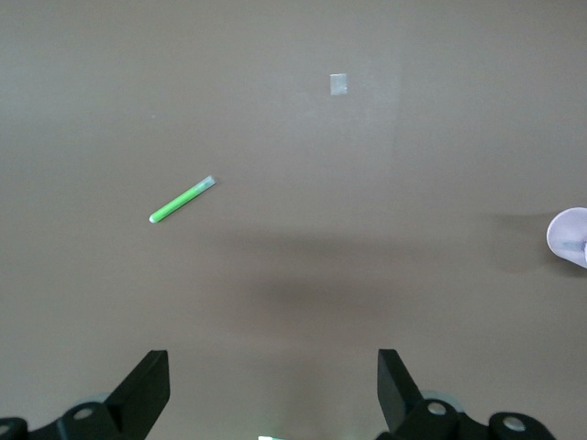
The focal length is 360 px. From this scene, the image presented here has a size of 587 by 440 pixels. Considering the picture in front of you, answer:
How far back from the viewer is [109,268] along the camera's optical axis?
2.109 feet

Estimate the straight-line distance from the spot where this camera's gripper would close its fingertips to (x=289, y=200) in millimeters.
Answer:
429

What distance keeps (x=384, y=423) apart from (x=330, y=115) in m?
0.549

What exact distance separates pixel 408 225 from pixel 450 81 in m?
0.223

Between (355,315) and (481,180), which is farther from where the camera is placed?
(355,315)

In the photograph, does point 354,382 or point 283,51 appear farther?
point 354,382

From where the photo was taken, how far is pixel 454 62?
0.513 m

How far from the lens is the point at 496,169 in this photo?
0.534m

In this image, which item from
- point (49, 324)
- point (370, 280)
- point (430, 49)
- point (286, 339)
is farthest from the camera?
point (49, 324)

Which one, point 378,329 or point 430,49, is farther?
point 378,329

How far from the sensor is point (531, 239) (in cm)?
54.8

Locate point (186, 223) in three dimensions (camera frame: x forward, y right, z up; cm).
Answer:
(60.9, -18.8, 0.1)

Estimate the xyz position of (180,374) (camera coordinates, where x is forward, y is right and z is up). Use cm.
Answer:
(67.0, -22.0, -28.5)

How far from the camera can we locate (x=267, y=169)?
57.6cm

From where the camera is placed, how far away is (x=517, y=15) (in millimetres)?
492

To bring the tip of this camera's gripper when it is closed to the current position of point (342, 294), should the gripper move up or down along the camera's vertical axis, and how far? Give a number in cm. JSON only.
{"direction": "down", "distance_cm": 5.7}

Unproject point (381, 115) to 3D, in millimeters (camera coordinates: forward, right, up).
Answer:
(539, 129, 164)

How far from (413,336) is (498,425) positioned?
21.34 inches

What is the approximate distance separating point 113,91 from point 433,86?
0.507m

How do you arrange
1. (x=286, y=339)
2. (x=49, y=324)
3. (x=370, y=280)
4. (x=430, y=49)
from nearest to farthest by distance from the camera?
(x=430, y=49) < (x=370, y=280) < (x=286, y=339) < (x=49, y=324)

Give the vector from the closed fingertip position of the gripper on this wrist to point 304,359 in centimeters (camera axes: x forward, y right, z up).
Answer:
(46.7, 2.6, -18.0)

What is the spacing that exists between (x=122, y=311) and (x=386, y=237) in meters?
0.496

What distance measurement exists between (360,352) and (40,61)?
72.8cm

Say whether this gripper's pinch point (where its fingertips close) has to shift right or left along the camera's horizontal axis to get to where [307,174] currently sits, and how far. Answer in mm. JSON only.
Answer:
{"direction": "right", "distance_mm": 28}

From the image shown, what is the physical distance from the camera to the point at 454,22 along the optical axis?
50.2 centimetres

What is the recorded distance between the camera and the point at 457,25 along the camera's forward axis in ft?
1.649

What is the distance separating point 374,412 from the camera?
25.08 inches
